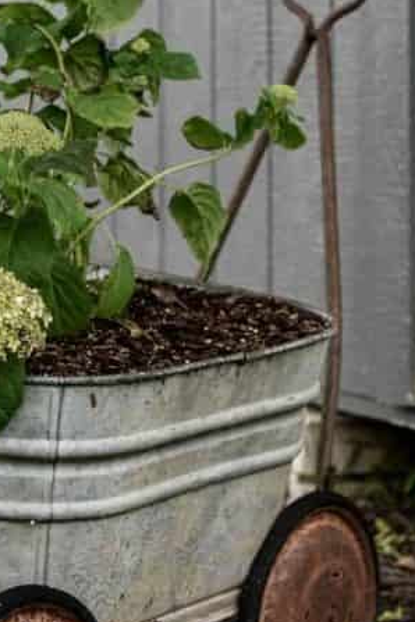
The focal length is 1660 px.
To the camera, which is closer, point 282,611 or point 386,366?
point 282,611

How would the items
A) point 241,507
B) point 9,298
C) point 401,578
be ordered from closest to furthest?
1. point 9,298
2. point 241,507
3. point 401,578

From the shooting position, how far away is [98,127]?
7.36ft

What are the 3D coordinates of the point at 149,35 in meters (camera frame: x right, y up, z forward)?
(-0.08, 0.38, 2.30)

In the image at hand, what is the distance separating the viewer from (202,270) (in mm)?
2498

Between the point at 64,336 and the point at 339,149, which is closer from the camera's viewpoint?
the point at 64,336

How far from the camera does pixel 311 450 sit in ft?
11.5

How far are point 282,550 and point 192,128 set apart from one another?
59cm

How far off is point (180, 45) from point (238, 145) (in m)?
1.66

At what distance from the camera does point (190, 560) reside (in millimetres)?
2182

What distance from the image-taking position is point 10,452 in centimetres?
190

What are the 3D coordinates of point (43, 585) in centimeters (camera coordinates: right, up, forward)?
(-19, -32, 196)

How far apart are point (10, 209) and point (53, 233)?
0.06 meters

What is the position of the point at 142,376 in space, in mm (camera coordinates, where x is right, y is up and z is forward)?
(-75, -75, 1933)

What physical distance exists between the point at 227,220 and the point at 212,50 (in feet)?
4.52

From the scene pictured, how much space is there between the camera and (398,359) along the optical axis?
3170 millimetres

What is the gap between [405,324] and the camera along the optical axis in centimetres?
314

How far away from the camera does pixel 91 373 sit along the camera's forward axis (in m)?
1.99

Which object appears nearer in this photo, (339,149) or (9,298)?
(9,298)

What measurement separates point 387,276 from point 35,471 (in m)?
1.39

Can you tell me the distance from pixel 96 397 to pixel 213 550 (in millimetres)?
394

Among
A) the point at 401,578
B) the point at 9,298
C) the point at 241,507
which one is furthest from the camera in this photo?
the point at 401,578

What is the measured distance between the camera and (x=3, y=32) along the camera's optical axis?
2.27 meters
